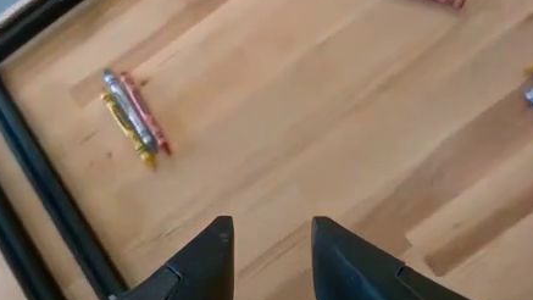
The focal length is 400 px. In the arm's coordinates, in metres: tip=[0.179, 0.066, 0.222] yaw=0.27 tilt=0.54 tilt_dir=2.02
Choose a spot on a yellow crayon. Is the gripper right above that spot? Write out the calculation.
Yellow crayon: at (117, 111)
Where the gripper would land: (283, 240)
Error right in the image ≈ -0.152 m
Error up in the image ≈ 0.119 m
Image right, in the arm's axes = (cos(yaw), sin(yaw)) = (cos(0.27), sin(0.27)) = (0.964, 0.267)
Image up, in the arm's axes = (-sin(yaw), cos(yaw)) = (-0.267, 0.964)
Move = error right · image right + error up · image up = -0.152 · (0.964, 0.267) + 0.119 · (-0.267, 0.964) = (-0.178, 0.074) m
Target = tip + move = (0.179, 0.066) + (-0.178, 0.074) = (0.001, 0.140) m
Distance to move = √((-0.178)² + 0.074²) = 0.193 m
Lined up (within 0.02 m)? 0.193 ≥ 0.02, so no
